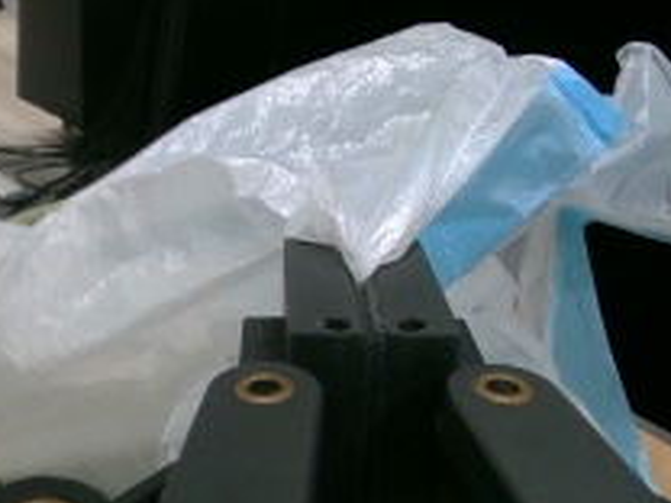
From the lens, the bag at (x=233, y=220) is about 14 cm away.
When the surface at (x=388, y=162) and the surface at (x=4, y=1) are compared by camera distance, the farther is the surface at (x=4, y=1).
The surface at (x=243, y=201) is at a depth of 14 cm.
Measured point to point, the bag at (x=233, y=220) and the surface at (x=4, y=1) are 383 cm apart.
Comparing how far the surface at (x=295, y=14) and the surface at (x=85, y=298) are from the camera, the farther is the surface at (x=295, y=14).
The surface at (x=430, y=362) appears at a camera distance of 9 cm.
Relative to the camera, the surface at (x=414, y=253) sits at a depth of 11 cm.
